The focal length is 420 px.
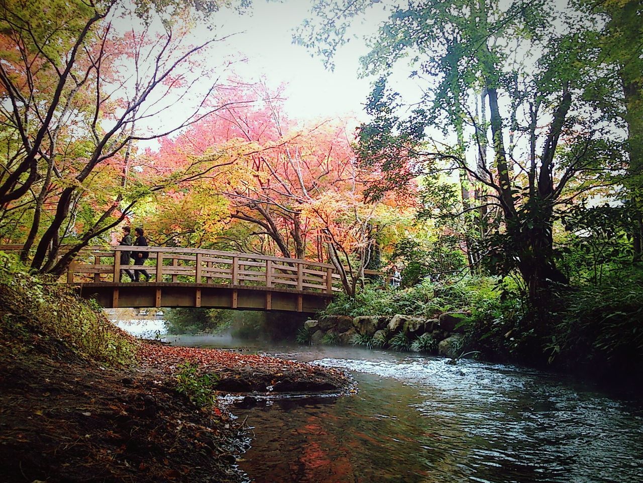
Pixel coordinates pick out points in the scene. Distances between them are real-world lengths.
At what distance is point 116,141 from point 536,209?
7639 millimetres

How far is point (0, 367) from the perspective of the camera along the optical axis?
103 inches

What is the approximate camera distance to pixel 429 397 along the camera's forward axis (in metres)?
5.23

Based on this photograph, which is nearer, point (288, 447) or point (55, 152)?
point (288, 447)

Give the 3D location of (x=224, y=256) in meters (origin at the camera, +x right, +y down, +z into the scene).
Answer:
(-3.14, 0.48, 13.54)

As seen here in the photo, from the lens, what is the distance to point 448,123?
8.13m

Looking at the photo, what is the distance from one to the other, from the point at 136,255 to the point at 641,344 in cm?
1209

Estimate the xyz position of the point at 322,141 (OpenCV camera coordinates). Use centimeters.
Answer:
(3, -350, 1464)

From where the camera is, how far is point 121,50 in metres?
7.54

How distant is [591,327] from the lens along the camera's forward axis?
20.5 ft

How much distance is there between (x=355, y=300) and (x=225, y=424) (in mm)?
11102

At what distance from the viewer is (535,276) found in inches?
299

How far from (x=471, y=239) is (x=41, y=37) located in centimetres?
941

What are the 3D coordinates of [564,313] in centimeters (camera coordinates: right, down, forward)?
(389, 115, 671)

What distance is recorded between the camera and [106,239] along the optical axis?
12.8m

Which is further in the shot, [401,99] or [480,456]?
[401,99]

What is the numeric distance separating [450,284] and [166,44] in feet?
30.8

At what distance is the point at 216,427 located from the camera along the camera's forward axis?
3248 millimetres

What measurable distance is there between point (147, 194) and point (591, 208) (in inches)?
286

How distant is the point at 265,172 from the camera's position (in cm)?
1439

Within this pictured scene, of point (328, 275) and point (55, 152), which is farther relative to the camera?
point (328, 275)

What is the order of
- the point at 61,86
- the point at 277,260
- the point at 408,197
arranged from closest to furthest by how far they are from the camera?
the point at 61,86 < the point at 408,197 < the point at 277,260

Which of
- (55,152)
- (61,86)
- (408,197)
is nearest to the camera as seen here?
(61,86)
